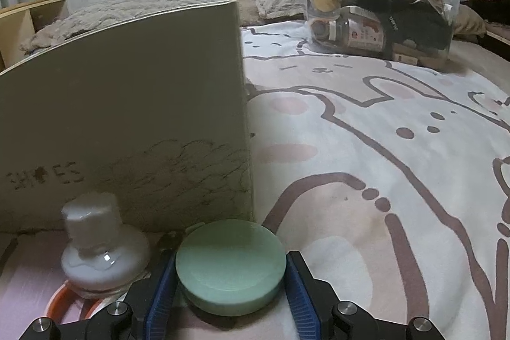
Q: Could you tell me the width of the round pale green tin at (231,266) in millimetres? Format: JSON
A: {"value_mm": 46}
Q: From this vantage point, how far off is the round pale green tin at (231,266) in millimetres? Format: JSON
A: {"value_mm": 108}
